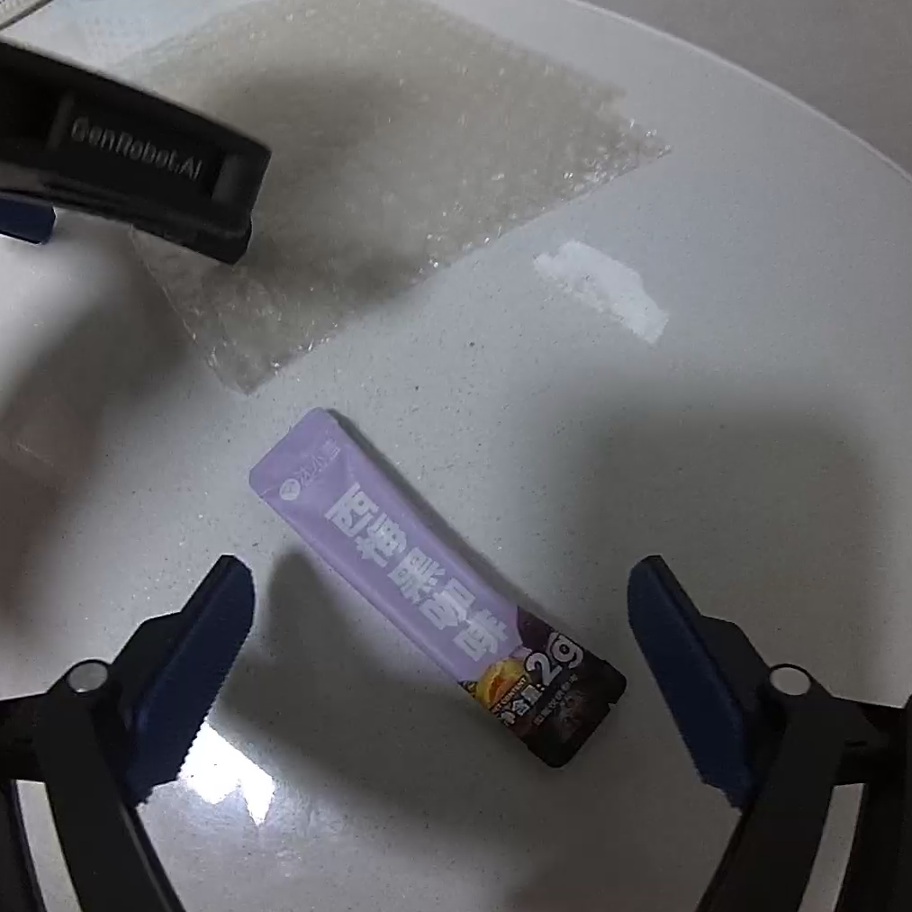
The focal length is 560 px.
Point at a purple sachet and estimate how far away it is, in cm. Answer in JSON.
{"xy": [534, 677], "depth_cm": 11.1}
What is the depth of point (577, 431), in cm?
14.1
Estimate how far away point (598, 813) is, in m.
0.103
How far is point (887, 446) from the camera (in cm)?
13.7
